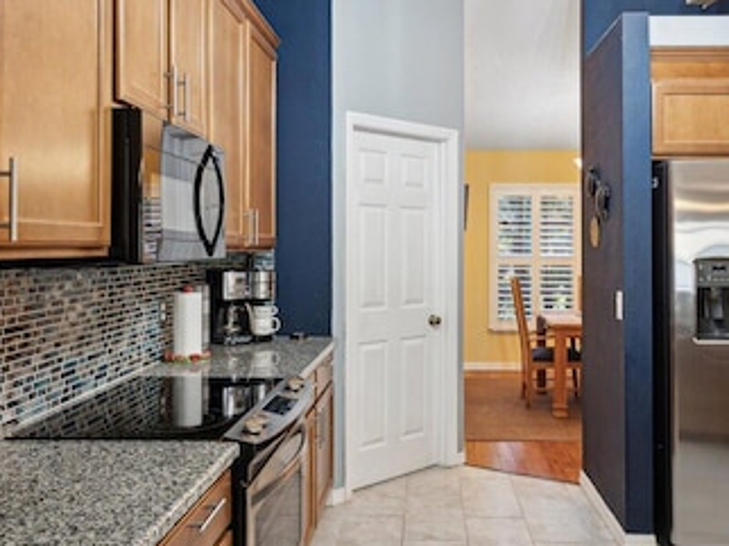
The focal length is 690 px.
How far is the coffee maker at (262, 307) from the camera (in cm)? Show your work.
Endpoints: (258, 266), (267, 340)
True size ≈ 38.0 cm
Size in the image = √((267 − 258)² + (340 − 266)²) = 75 px
Distance = focal length × true size ÷ size in the image = 690 × 38.0 ÷ 75 = 349.6 cm
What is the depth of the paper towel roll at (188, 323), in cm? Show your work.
Endpoints: (187, 287), (189, 360)
True size ≈ 30.8 cm
Size in the image = √((189 − 187)² + (360 − 287)²) = 73 px
Distance = focal length × true size ÷ size in the image = 690 × 30.8 ÷ 73 = 291.1 cm
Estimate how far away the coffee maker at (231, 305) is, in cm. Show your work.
Endpoints: (226, 267), (230, 344)
True size ≈ 38.5 cm
Size in the image = √((230 − 226)² + (344 − 267)²) = 77 px
Distance = focal length × true size ÷ size in the image = 690 × 38.5 ÷ 77 = 345.0 cm
